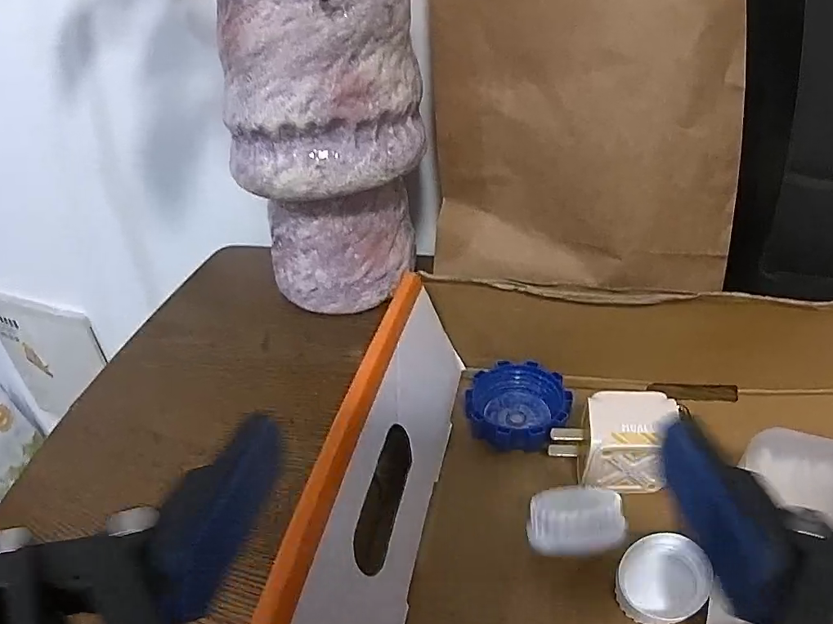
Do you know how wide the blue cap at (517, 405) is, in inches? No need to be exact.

2 in

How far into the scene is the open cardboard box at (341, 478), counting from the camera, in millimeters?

154 mm

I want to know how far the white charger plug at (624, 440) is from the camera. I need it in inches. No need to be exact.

8 in

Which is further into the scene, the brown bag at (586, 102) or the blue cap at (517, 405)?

The brown bag

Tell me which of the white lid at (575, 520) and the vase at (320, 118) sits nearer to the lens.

The white lid

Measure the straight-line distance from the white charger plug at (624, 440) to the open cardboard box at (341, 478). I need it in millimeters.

115 mm

